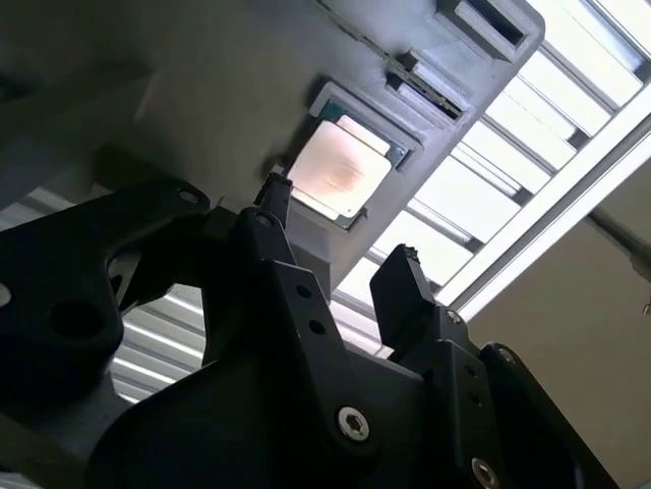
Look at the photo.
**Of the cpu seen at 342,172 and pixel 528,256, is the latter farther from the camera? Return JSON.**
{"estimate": true}

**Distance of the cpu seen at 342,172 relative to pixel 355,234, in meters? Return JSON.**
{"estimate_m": 0.045}

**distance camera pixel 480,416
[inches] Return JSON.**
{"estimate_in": 3.1}

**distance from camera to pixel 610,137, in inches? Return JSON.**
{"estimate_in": 8.4}

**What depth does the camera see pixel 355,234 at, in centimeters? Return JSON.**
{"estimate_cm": 23.1}

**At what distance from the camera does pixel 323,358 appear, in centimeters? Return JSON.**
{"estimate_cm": 7.1}

